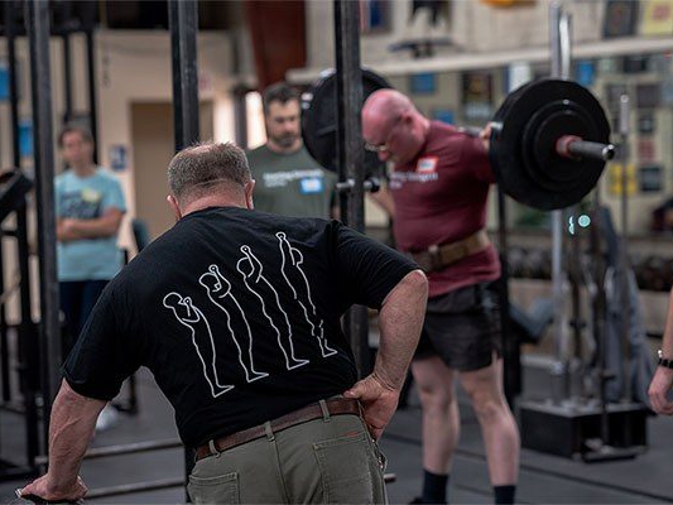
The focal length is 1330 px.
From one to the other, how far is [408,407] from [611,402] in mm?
1370

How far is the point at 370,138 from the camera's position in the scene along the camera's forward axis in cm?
454

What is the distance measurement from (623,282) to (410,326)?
352 centimetres

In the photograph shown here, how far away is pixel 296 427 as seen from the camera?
8.44 feet

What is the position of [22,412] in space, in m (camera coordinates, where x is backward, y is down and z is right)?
(-6.55, 0.79, -1.55)

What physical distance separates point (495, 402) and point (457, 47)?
5.08 meters

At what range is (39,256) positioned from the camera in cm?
450

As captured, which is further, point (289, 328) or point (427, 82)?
point (427, 82)

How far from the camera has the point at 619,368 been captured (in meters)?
6.06

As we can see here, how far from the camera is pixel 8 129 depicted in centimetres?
1125

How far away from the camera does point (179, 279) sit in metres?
2.57

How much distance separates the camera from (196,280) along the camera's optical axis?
8.41 ft

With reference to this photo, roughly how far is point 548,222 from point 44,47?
457cm

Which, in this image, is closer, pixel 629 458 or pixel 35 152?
pixel 35 152

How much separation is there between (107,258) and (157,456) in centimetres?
103

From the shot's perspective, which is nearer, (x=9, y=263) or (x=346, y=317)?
(x=346, y=317)

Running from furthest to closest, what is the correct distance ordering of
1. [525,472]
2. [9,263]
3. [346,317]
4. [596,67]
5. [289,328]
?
[9,263] → [596,67] → [525,472] → [346,317] → [289,328]

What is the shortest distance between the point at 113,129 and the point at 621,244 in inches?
266

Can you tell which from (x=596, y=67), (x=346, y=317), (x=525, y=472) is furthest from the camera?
(x=596, y=67)

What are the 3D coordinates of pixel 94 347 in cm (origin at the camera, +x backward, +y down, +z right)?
(-258, 18, -47)

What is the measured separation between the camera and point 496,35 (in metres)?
8.92

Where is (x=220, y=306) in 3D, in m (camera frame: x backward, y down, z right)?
(-2.56, 0.10, -0.22)

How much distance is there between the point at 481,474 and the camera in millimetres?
5513
